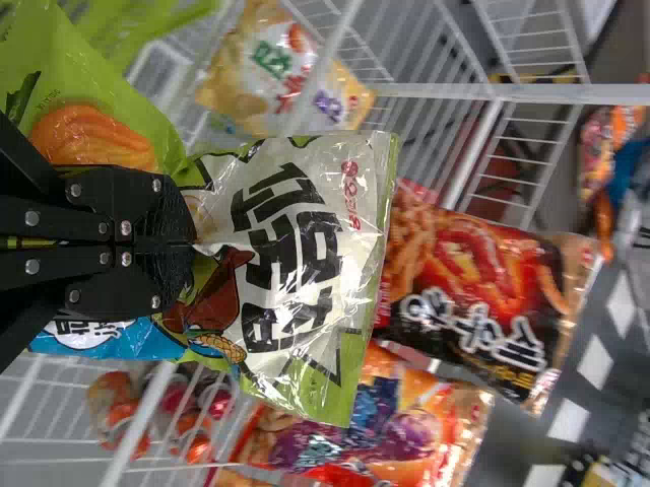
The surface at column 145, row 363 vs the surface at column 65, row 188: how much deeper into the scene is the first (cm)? 41.1
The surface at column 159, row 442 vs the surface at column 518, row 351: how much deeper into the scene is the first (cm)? 13.6
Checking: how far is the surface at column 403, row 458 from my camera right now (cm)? 35.3
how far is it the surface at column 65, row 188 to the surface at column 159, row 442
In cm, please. 48.1
